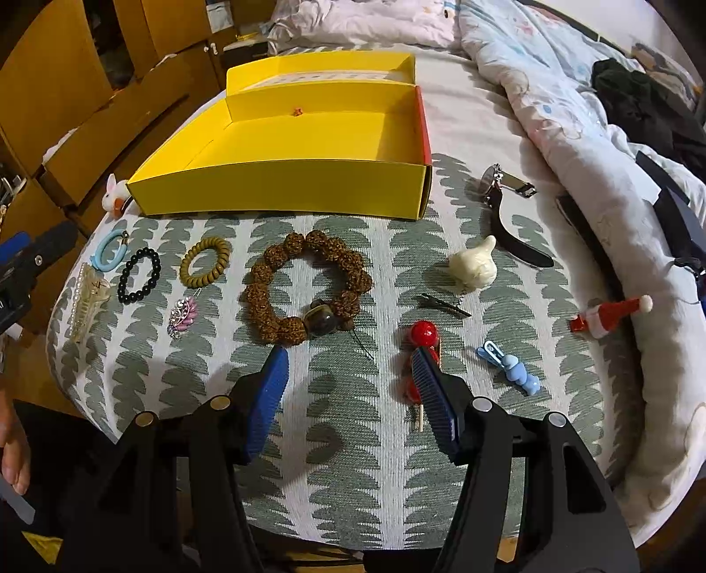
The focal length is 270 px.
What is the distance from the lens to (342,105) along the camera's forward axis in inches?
14.23

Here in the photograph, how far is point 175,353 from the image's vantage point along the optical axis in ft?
0.626

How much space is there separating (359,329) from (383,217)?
3.87 inches

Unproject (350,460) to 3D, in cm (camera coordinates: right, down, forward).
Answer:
(0.1, 11.3, 14.8)

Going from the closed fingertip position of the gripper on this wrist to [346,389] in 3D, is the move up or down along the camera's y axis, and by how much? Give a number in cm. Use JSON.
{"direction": "down", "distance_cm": 3.4}

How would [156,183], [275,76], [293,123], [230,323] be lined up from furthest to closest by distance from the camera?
[275,76]
[293,123]
[156,183]
[230,323]

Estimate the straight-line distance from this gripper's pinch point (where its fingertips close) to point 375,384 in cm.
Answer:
5.4

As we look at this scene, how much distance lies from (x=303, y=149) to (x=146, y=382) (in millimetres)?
302

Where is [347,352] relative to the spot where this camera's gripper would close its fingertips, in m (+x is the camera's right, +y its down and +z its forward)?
(-0.002, 0.011, 0.055)

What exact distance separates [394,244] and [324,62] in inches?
22.20

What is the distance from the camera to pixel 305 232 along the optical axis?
23.1cm

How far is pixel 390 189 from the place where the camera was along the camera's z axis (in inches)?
7.91

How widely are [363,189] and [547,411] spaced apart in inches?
8.70

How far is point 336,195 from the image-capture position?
8.48 inches

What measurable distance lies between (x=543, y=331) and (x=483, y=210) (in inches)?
4.97

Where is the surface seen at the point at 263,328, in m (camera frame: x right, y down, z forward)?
(-0.059, 0.031, 0.181)

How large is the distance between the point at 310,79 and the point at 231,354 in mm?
434

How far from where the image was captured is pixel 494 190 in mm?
227

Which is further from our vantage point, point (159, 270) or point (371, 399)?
point (159, 270)

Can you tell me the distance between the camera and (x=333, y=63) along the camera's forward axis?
483 millimetres

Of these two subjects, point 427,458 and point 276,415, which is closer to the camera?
point 427,458

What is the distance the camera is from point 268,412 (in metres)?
0.087

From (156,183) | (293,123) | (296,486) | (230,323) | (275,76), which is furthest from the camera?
(275,76)

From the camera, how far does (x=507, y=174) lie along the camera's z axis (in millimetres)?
247

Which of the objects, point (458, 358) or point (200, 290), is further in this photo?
point (200, 290)

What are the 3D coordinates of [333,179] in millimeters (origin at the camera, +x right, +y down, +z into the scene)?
(-12, -81, 203)

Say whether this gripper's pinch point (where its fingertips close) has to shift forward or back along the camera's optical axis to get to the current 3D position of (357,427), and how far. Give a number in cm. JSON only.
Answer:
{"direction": "forward", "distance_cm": 2.9}
